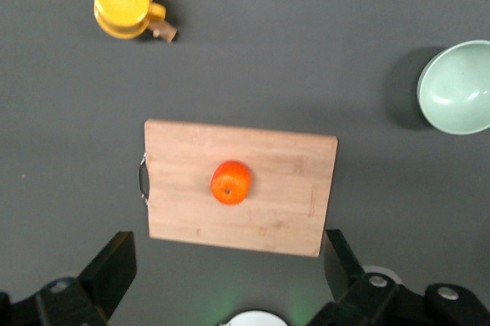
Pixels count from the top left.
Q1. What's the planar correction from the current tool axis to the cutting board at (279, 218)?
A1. 0.061 meters right, 0.138 meters down

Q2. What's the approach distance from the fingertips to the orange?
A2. approx. 0.352 meters

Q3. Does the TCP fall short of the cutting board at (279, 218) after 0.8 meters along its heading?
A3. no

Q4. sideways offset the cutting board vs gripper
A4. 0.061 meters right

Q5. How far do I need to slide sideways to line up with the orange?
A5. 0.023 meters left

